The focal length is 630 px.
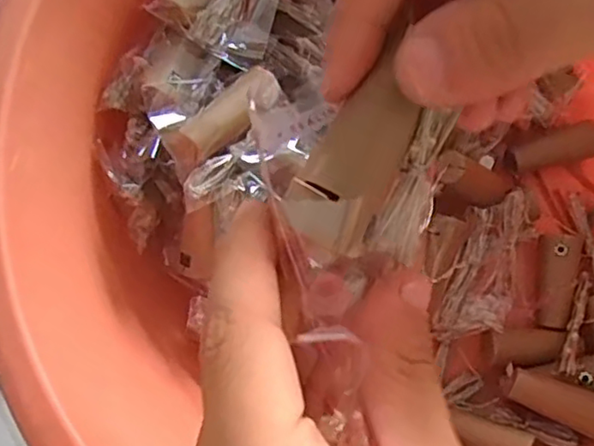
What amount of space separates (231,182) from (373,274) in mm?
151

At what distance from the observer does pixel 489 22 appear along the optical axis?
0.121 m

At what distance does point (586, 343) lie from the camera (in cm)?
32.4

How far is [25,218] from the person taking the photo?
9.08 inches

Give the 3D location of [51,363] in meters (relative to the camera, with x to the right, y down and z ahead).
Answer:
(-0.084, 0.048, 0.214)

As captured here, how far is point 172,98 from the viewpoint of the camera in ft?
0.903

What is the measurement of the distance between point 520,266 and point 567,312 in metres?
0.033

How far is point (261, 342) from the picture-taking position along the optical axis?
11.8cm

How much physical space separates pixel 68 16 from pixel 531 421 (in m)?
0.286

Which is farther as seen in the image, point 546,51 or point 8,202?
point 8,202

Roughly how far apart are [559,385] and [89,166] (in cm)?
24.4

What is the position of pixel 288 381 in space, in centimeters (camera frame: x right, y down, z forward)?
(-0.2, 2.9, 11.6)

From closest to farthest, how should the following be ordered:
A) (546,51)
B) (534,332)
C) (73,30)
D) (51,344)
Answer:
(546,51) → (51,344) → (73,30) → (534,332)

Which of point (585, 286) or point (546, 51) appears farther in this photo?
point (585, 286)

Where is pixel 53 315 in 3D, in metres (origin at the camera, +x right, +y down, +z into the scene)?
(-0.089, 0.034, 0.230)

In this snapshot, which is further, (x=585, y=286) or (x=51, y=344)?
(x=585, y=286)

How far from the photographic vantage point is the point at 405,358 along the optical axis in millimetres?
134

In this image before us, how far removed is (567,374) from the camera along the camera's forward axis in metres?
0.311

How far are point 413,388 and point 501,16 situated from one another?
76mm

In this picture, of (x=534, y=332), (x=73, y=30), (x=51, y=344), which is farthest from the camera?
(x=534, y=332)

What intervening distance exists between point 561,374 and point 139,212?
0.720 feet

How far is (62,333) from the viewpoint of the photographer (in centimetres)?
23.1

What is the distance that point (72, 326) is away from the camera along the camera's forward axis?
0.792 feet
